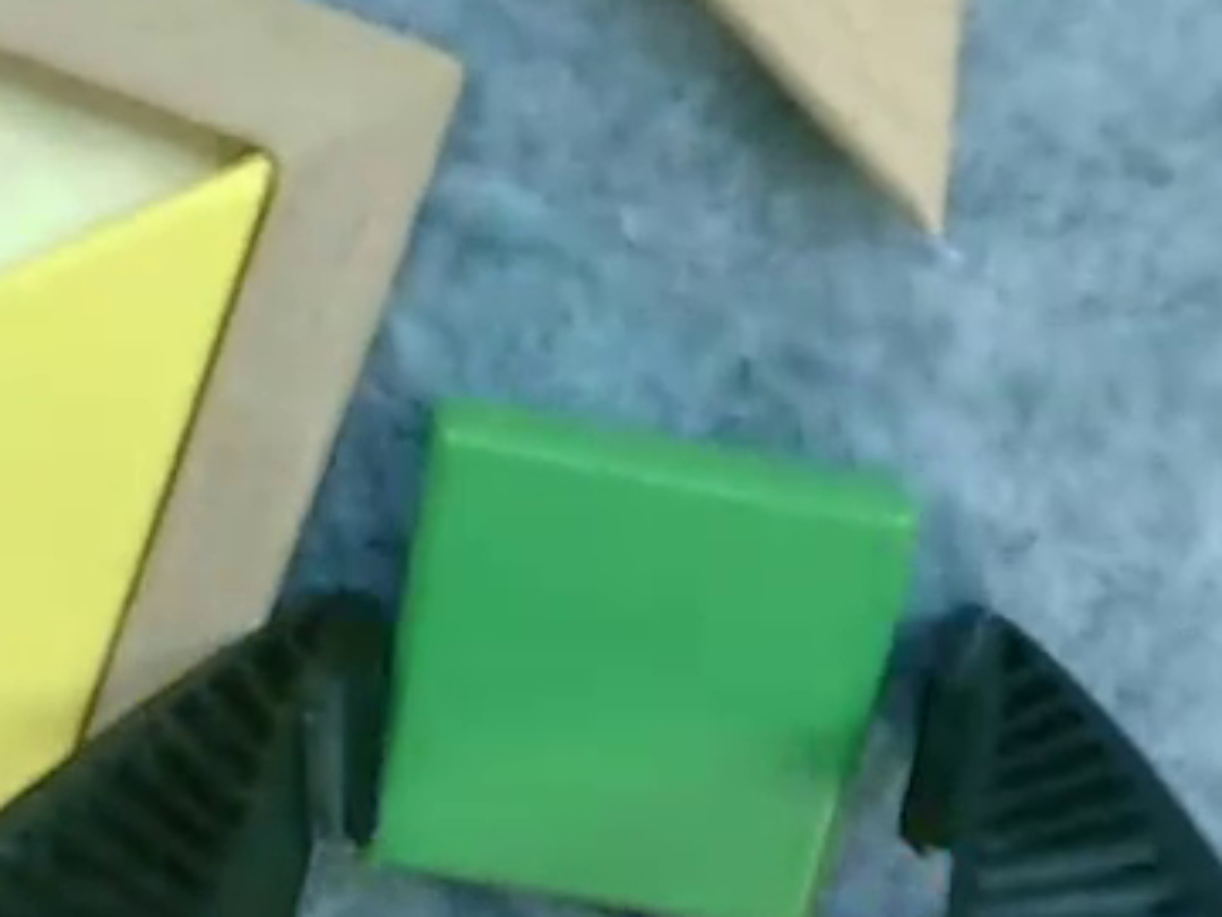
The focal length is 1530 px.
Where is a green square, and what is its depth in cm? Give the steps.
Pixel: (650, 623)
Edge pixels: (401, 628), (865, 712)
Apparent span = √((865 - 401)² + (712 - 628)²) = 472 px
Actual span ≈ 3.3 cm
Depth = focal length × actual span / apparent span = 1530 × 3.3 / 472 = 10.7 cm
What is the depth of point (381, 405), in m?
0.115
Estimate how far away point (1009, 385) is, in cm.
11.2
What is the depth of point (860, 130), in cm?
9.9
